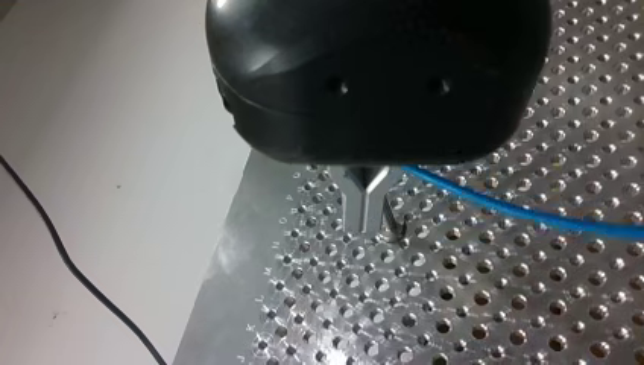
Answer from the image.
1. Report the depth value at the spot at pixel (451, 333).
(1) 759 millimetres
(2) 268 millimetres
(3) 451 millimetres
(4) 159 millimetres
(2)
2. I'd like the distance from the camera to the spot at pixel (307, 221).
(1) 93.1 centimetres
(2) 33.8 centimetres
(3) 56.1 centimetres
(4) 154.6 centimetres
(2)
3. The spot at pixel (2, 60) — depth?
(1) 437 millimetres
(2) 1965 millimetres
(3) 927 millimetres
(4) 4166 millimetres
(2)
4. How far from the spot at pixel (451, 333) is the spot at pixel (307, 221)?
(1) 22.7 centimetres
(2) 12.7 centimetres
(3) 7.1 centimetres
(2)
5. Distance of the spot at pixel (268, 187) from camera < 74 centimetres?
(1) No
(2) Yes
(2)
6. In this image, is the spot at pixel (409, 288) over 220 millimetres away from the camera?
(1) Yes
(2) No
(1)
